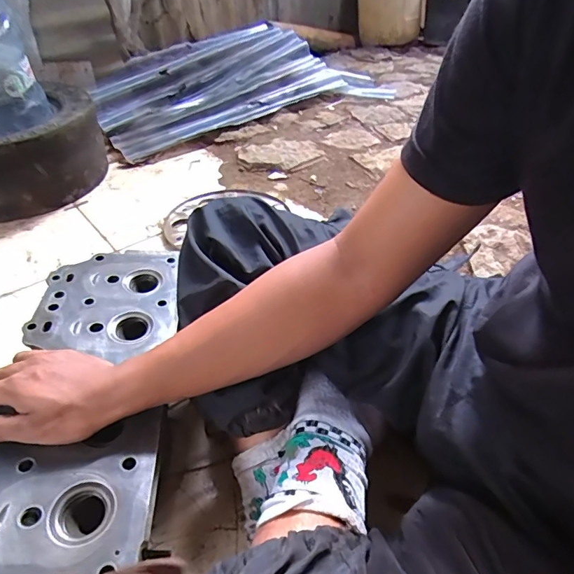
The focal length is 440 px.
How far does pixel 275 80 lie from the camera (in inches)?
58.85

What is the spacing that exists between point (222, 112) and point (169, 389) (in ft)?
3.878

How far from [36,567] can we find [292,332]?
27.0 cm

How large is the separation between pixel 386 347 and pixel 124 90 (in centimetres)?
126.4

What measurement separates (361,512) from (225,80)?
144.3 centimetres

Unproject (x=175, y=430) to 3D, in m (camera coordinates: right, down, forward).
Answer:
(-0.138, 0.178, 0.540)

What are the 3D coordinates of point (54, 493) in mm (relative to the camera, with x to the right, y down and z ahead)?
(-199, 177, 375)

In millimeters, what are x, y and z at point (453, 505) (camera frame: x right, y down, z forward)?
(135, 177, 356)

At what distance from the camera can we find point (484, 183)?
1.060ft

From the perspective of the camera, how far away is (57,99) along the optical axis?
1075mm

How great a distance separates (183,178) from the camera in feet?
3.714

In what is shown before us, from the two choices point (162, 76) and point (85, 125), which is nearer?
point (85, 125)

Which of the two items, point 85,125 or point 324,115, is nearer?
point 85,125

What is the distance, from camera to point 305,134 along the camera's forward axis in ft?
4.329

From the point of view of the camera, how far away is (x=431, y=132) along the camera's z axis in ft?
1.066

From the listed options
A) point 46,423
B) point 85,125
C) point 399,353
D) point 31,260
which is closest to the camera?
point 46,423

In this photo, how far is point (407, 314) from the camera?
18.34 inches

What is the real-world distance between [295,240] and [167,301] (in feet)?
0.599

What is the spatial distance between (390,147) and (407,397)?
93.7cm

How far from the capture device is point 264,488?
440 millimetres

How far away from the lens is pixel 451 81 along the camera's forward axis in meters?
0.306

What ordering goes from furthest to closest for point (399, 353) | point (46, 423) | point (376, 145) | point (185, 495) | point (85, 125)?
point (376, 145) → point (85, 125) → point (185, 495) → point (399, 353) → point (46, 423)

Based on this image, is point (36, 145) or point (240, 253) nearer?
point (240, 253)
